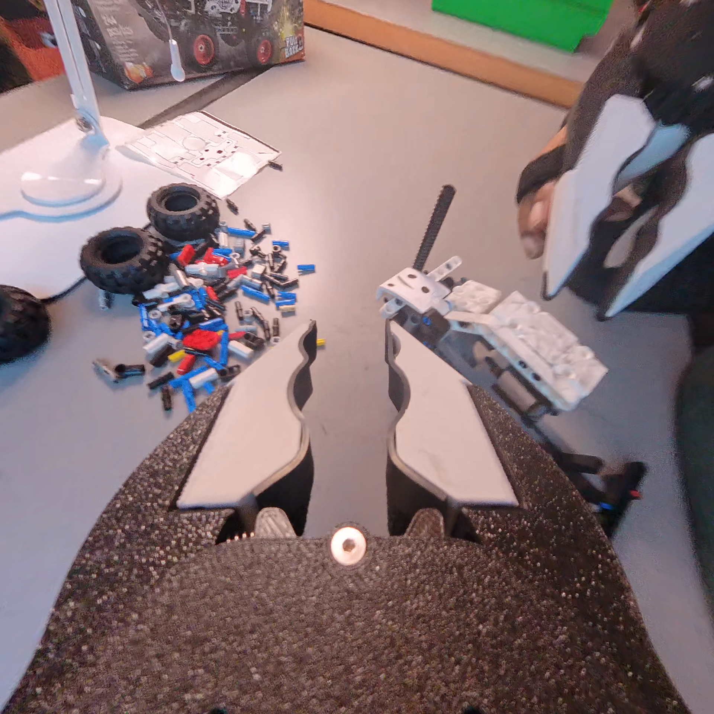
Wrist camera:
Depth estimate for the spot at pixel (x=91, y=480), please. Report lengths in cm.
16.9 centimeters
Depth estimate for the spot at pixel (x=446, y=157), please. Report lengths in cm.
37.8 centimeters
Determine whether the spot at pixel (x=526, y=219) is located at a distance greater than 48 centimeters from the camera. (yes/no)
no
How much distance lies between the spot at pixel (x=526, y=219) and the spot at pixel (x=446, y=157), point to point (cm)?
24.2 centimeters
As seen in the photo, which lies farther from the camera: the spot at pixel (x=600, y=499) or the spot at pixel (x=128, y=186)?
the spot at pixel (x=128, y=186)
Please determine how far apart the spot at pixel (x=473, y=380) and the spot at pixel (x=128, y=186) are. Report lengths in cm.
35.0 centimeters
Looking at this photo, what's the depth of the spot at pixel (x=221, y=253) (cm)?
25.6 centimeters
